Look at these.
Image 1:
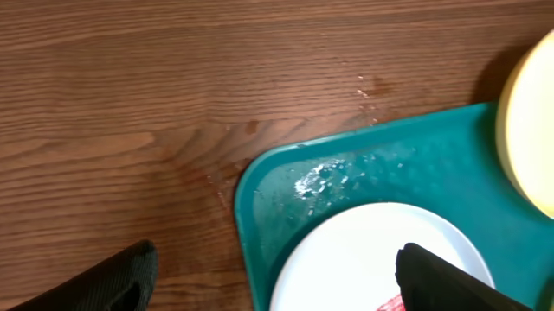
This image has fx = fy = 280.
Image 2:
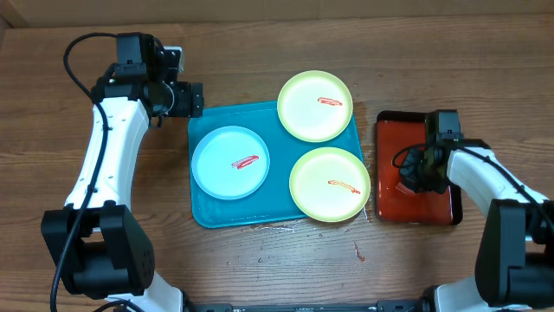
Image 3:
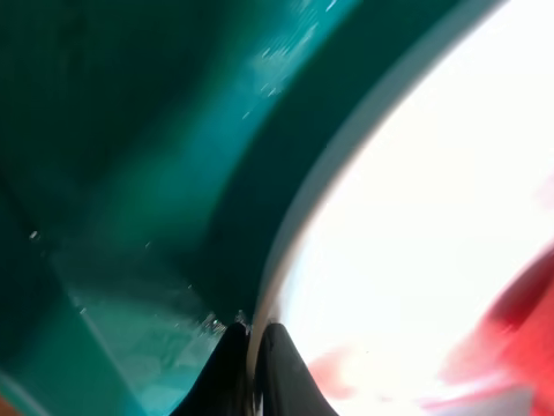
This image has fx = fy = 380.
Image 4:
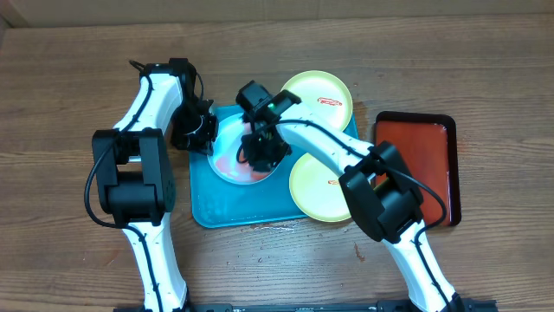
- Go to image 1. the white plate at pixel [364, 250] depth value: 238 millimetres
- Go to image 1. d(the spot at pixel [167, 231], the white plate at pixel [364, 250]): 166 millimetres
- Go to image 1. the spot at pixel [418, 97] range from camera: 257 millimetres
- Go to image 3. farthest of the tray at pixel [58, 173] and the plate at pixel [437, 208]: the plate
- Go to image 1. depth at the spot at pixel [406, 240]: 240 millimetres
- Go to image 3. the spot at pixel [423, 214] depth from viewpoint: 97 millimetres
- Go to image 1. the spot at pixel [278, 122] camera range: 246 millimetres
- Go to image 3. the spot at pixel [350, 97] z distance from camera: 73 millimetres
